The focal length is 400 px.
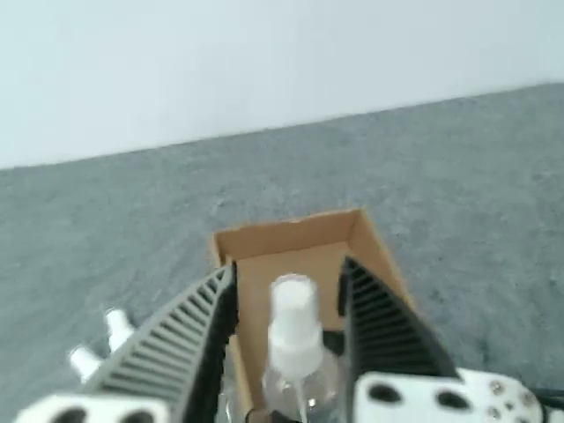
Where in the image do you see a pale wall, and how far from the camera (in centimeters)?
[263, 62], 51.3 centimeters

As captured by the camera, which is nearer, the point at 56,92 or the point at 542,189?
the point at 56,92

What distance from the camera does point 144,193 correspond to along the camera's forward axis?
0.471 m

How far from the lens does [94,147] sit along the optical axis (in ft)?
1.693

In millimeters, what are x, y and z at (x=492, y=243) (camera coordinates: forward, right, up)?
(467, 247, -35)

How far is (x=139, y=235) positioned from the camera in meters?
0.429

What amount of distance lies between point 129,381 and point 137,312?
31.3cm

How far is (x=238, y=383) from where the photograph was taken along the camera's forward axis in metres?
0.286

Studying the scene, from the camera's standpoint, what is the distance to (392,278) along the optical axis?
0.366 meters

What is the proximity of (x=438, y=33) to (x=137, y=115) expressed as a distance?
43.6cm

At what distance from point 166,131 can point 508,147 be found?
49.4 centimetres

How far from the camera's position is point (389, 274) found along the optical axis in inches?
14.66

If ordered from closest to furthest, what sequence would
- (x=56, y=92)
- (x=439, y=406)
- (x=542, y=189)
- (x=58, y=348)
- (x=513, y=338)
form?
(x=439, y=406) → (x=58, y=348) → (x=513, y=338) → (x=56, y=92) → (x=542, y=189)

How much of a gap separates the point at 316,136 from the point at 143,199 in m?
0.258

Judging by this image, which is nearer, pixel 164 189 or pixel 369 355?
pixel 369 355

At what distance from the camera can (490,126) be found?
62.5 centimetres

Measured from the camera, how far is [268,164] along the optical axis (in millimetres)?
526

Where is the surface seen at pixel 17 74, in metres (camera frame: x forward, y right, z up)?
(0.422, -0.280, 0.148)
